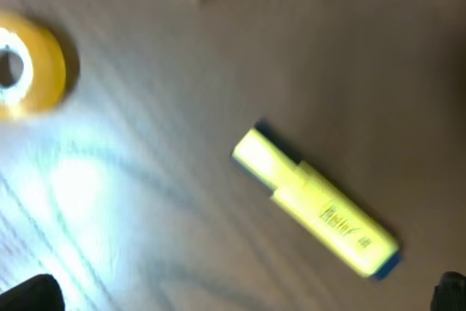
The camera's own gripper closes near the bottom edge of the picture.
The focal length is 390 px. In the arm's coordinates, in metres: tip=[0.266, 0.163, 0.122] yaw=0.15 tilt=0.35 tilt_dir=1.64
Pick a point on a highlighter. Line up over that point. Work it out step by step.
Highlighter: pixel (304, 195)
Spot straight below the gripper: (239, 202)
Error right in the image ~ 0.036 m
Error up in the image ~ 0.007 m
Image right, in the arm's axes = (cos(yaw), sin(yaw)) = (cos(0.15), sin(0.15)) = (0.989, 0.149)
Image up, in the arm's axes = (-sin(yaw), cos(yaw)) = (-0.149, 0.989)
Move = error right * image right + error up * image up = 0.036 * (0.989, 0.149) + 0.007 * (-0.149, 0.989) = (0.035, 0.012) m
New position = tip + move = (0.266, 0.163) + (0.035, 0.012) = (0.301, 0.175) m
Distance to move = sqrt(0.035**2 + 0.012**2) = 0.037 m
Lined up already (within 0.02 m)? 0.037 >= 0.02, so no
